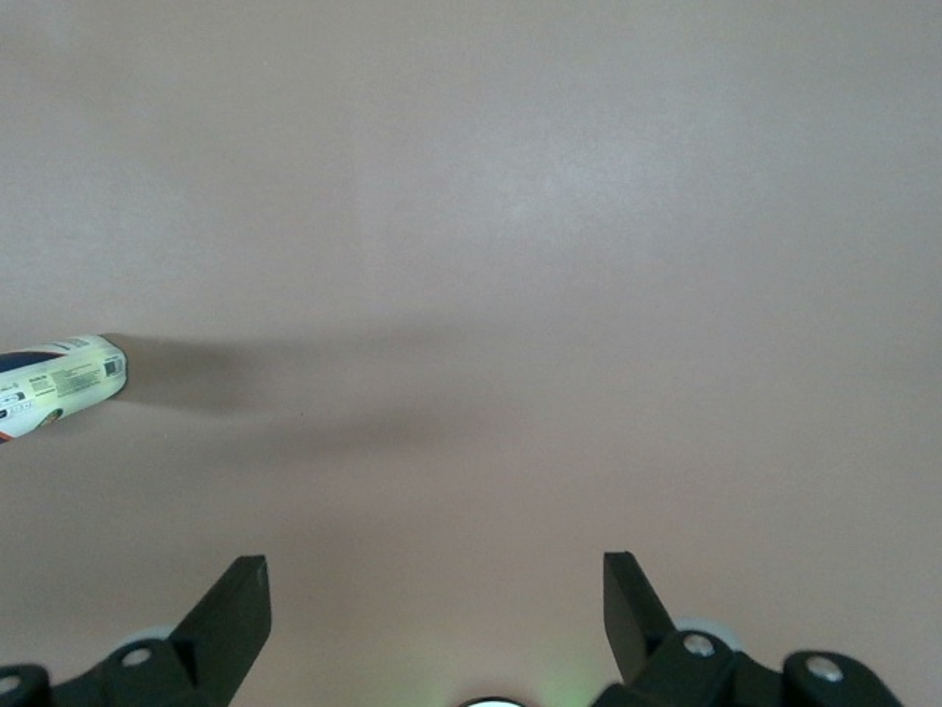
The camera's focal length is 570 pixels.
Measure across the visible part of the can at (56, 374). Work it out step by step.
True span ≈ 7.7 cm
Edges: (49, 343), (67, 416)
Apparent span = sqrt((67 - 49)^2 + (416 - 343)^2) = 75 px
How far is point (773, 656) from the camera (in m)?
0.702
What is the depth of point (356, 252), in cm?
60.1
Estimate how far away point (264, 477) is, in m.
0.654
